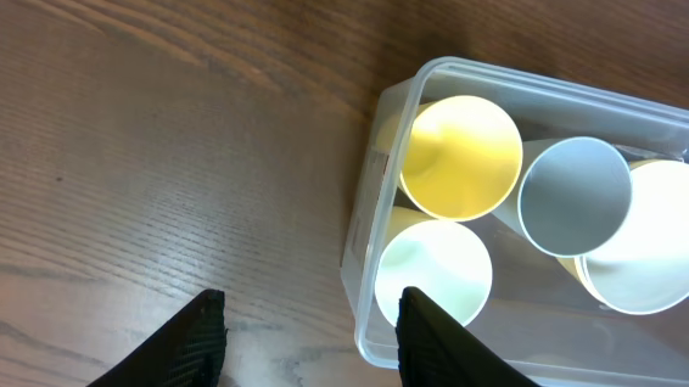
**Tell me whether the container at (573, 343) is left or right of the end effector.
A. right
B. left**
A

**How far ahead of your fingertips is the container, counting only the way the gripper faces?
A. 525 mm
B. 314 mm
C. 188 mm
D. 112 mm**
C

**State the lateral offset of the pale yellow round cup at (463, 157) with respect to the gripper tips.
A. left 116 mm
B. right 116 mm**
B

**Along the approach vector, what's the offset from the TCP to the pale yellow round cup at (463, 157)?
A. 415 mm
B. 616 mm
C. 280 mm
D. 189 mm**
D

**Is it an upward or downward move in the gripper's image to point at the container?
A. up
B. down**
B

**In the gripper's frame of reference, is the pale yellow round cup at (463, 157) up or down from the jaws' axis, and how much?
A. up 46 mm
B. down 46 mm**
B

